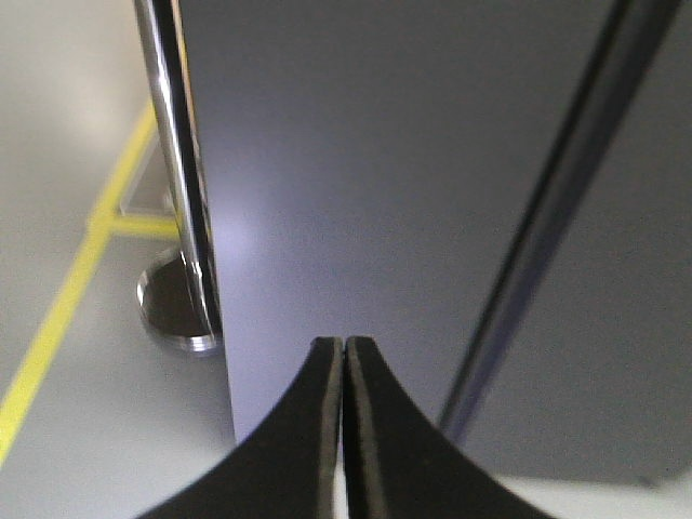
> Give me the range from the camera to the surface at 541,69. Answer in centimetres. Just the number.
48.2
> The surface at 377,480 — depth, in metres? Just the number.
0.066
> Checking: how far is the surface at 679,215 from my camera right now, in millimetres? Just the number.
594
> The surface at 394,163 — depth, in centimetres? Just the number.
55.1
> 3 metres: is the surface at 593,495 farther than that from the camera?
No.
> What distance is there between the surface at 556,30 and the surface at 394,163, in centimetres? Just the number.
18.8
